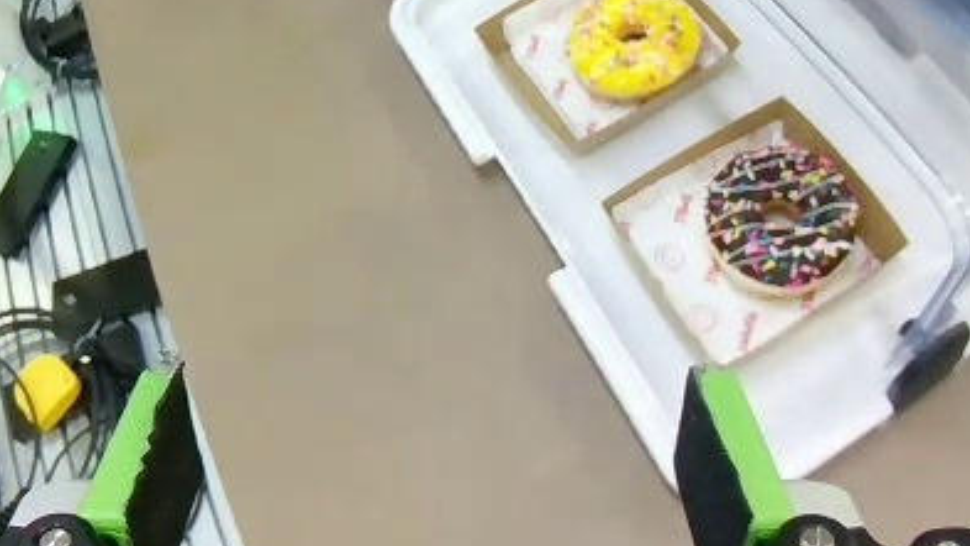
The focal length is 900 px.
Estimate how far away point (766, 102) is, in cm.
57.5
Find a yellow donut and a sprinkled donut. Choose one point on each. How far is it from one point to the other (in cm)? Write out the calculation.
Yellow donut: at (635, 35), depth: about 62.0 cm
Sprinkled donut: at (778, 203), depth: about 49.8 cm
Gap in the image plane: about 12.6 cm
Depth gap = 62.0 - 49.8 = 12.2 cm
Distance = sqrt(gap in the image plane^2 + depth gap^2) = sqrt(12.6^2 + 12.2^2) = 17.5 cm
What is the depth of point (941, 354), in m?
0.403
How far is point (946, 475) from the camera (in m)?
0.418
